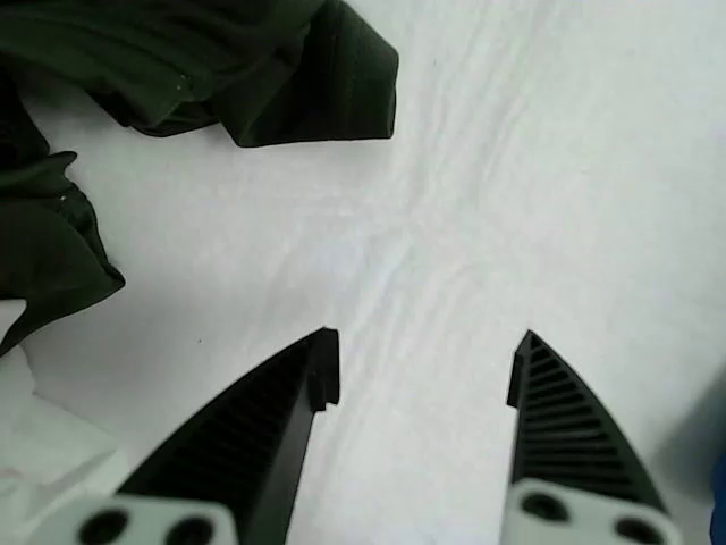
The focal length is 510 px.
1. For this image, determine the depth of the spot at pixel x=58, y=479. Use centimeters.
Approximately 20.2 cm.
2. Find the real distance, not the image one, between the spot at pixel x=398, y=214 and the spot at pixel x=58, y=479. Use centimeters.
Around 16.9 cm.
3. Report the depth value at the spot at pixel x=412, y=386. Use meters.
The camera is 0.204 m from the spot at pixel x=412, y=386.
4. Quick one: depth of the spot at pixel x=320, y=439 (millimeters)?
It's 213 mm away.
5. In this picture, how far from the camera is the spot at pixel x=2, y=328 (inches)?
Roughly 6.8 in.
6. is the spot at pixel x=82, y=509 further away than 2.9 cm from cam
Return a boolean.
True
